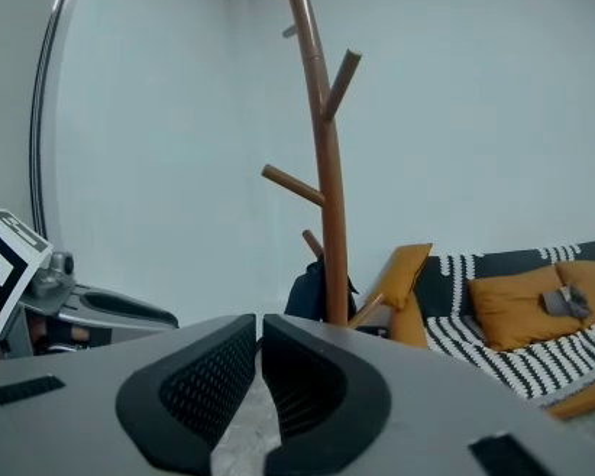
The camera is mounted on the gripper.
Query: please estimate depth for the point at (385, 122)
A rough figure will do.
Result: 101 cm.
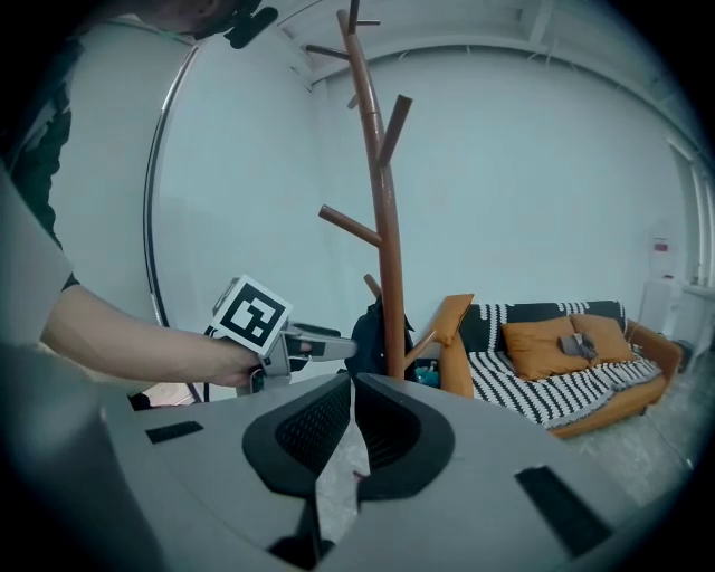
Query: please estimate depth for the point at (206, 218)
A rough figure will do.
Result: 48 cm.
